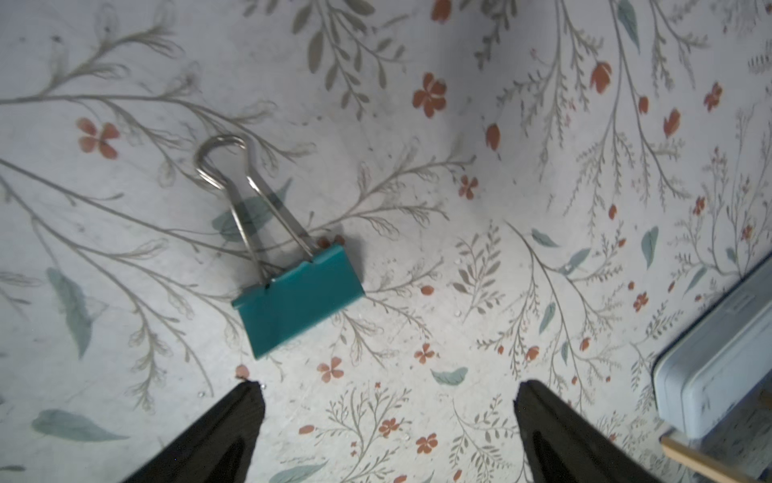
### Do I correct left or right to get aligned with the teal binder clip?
left

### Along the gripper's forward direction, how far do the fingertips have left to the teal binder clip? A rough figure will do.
approx. 3cm

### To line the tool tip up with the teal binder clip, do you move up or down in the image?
up

